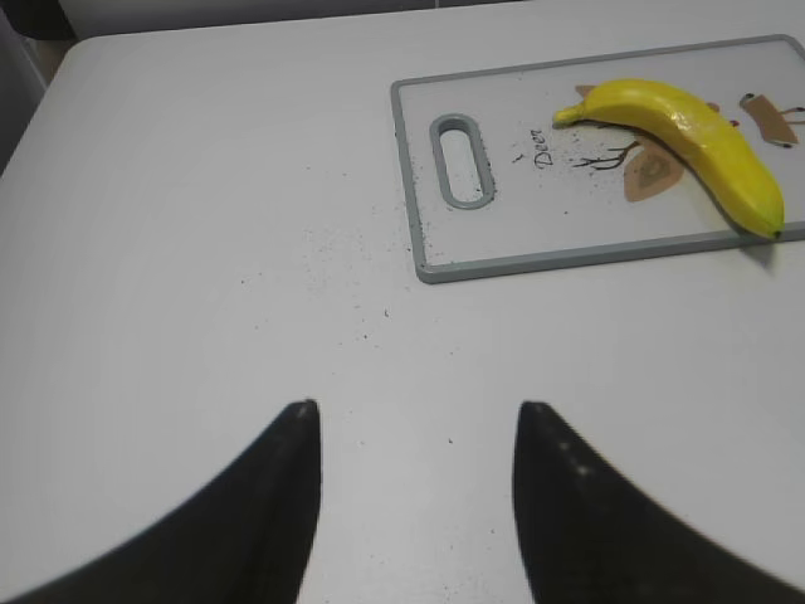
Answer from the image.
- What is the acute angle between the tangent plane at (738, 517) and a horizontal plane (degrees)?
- 0 deg
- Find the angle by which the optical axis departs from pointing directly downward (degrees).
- 36 deg
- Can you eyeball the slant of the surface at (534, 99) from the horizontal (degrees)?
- 1 deg
